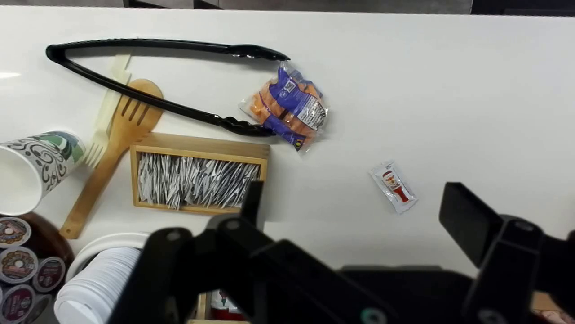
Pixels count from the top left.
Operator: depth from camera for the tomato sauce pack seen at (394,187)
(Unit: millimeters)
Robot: 507 mm
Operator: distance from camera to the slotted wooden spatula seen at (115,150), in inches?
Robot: 18.8 in
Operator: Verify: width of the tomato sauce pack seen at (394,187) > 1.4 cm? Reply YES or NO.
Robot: YES
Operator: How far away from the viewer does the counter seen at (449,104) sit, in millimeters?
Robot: 462 mm
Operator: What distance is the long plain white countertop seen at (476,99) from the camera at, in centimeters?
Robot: 46.0 cm
